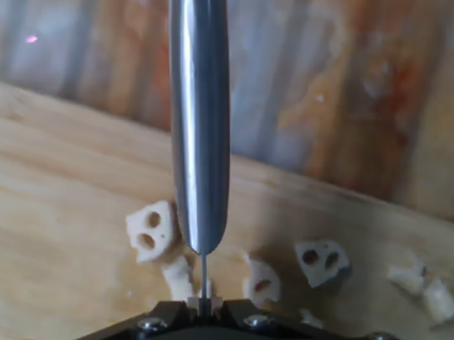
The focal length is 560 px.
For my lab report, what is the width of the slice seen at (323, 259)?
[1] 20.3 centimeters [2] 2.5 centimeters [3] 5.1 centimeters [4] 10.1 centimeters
2
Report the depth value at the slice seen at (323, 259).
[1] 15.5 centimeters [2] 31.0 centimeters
2
